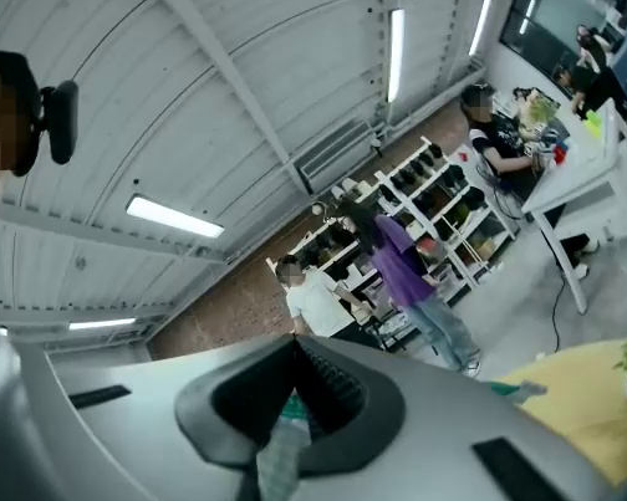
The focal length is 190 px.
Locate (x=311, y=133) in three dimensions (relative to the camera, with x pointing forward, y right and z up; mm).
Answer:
(2355, -3, 1629)

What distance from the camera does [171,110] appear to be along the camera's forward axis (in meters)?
1.031

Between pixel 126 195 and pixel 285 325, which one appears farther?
pixel 285 325

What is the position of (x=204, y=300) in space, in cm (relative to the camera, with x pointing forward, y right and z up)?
(349.8, -225.5, -106.6)

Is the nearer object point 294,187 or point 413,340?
point 413,340

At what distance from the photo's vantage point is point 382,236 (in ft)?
3.938

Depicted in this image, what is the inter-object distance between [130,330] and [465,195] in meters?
6.982

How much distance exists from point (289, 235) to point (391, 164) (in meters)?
2.233

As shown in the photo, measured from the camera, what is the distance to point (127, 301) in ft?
8.189

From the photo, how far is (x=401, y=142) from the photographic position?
3.109 m

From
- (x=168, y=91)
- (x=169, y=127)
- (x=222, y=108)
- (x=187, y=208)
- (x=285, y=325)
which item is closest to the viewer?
(x=168, y=91)

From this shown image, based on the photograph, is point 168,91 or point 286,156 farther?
point 286,156

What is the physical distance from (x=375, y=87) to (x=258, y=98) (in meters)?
1.898

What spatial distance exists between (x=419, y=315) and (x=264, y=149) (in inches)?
92.48

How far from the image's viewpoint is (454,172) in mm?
2189

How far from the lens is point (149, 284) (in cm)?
262.6

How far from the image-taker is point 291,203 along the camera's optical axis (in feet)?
10.955

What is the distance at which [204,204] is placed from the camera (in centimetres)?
219.1

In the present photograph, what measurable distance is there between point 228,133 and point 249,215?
157.3 centimetres

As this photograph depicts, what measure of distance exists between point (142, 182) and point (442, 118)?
16.604 ft

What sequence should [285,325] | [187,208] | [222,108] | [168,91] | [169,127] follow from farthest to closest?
1. [285,325]
2. [187,208]
3. [222,108]
4. [169,127]
5. [168,91]

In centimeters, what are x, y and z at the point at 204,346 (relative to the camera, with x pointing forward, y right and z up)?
(335.7, -225.1, -205.5)

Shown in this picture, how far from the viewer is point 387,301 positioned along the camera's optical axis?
218.0 cm
